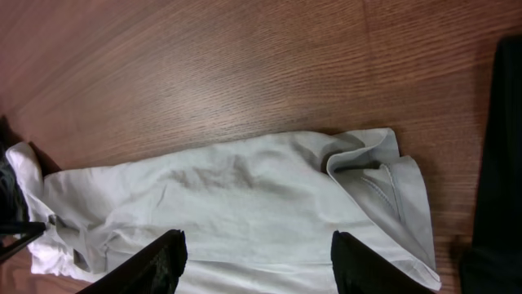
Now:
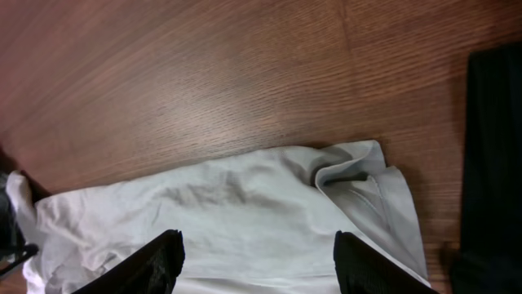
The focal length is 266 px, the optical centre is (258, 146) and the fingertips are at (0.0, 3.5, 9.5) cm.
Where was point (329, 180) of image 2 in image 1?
[340, 167]
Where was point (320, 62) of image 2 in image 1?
[336, 45]
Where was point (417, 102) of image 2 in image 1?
[437, 90]
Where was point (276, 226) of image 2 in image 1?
[284, 212]
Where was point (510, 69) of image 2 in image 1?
out of view
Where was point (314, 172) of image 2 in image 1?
[325, 159]
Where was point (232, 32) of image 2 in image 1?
[244, 11]
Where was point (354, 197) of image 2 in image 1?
[366, 185]
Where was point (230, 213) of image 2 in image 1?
[236, 197]
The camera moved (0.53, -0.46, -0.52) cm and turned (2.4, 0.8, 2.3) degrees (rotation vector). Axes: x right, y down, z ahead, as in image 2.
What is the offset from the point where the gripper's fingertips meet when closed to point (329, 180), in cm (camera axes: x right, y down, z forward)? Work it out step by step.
Same point in image 1: (340, 167)
Lens distortion: small
Corrected for the turn = (340, 167) rotated by (-2.4, -0.8, -2.3) degrees = (337, 175)
Parallax in x = 337 - 329 = 8 px, too small to triangulate
Estimated depth: about 21.9 cm
Right of the camera = (x - centre x) * depth / focal length = (329 - 258) * 21.9 / 266 = 5.8 cm
Down from the camera = (y - centre y) * depth / focal length = (180 - 146) * 21.9 / 266 = 2.8 cm
Offset = (right, down, depth) - fingertips = (5.8, 2.8, 21.9) - (0.0, 3.5, 9.5) = (5.8, -0.7, 12.4) cm
Between the fingers? no
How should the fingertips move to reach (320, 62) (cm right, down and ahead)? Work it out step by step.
Same point in image 1: (336, 45)
Lens distortion: small
Corrected for the turn = (336, 45) rotated by (-2.4, -0.8, -2.3) degrees = (327, 55)
Parallax in x = 327 - 320 = 7 px, too small to triangulate
Estimated depth: about 23.0 cm
Right of the camera = (x - centre x) * depth / focal length = (320 - 258) * 23.0 / 266 = 5.4 cm
Down from the camera = (y - centre y) * depth / focal length = (62 - 146) * 23.0 / 266 = -7.3 cm
Offset = (right, down, depth) - fingertips = (5.4, -7.3, 23.0) - (0.0, 3.5, 9.5) = (5.4, -10.8, 13.5) cm
Between the fingers? no
